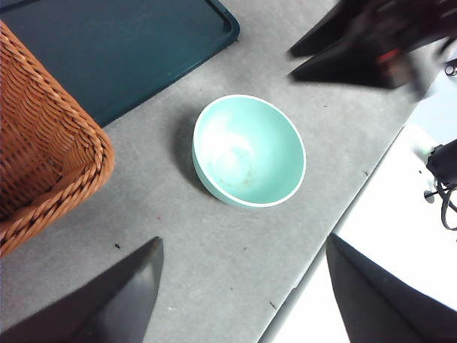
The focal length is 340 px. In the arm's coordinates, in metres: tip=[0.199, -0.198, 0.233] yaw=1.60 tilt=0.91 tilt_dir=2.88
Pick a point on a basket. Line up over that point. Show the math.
Basket: pixel (55, 153)
Spot straight below the gripper: (165, 307)
Error right in the image ≈ -0.110 m
Error up in the image ≈ 0.115 m
Image right, in the arm's axes = (cos(yaw), sin(yaw)) = (cos(1.60), sin(1.60)) = (-0.029, 1.000)
Image up, in the arm's axes = (-sin(yaw), cos(yaw)) = (-1.000, -0.029)
Move = error right × image right + error up × image up = -0.110 × (-0.029, 1.000) + 0.115 × (-1.000, -0.029) = (-0.112, -0.113) m
New position = tip + move = (0.199, -0.198) + (-0.112, -0.113) = (0.087, -0.311) m
Distance to move = √((-0.112)² + (-0.113)²) = 0.159 m
Already lined up (within 0.02 m)? 0.159 ≥ 0.02, so no
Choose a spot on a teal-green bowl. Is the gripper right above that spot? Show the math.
Teal-green bowl: pixel (248, 147)
Spot straight below the gripper: (165, 307)
Error right in the image ≈ 0.076 m
Error up in the image ≈ 0.174 m
Image right, in the arm's axes = (cos(yaw), sin(yaw)) = (cos(1.60), sin(1.60)) = (-0.029, 1.000)
Image up, in the arm's axes = (-sin(yaw), cos(yaw)) = (-1.000, -0.029)
Move = error right × image right + error up × image up = 0.076 × (-0.029, 1.000) + 0.174 × (-1.000, -0.029) = (-0.176, 0.071) m
New position = tip + move = (0.199, -0.198) + (-0.176, 0.071) = (0.023, -0.127) m
Distance to move = √((-0.176)² + 0.071²) = 0.190 m
Lined up (within 0.02 m)? 0.190 ≥ 0.02, so no
